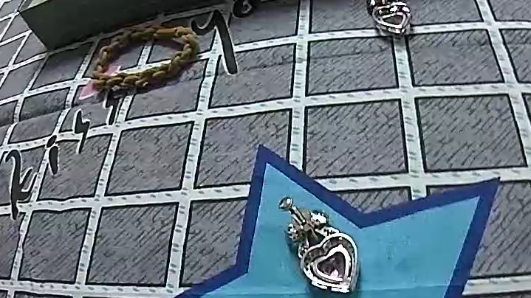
- Which way should the camera pan to push the blue star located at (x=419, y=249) further from the centre of the view, left or right?
= left
- Looking at a see-through print of this image from behind, is the blue star to the right or left of the silver heart pendant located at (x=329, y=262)?
= left
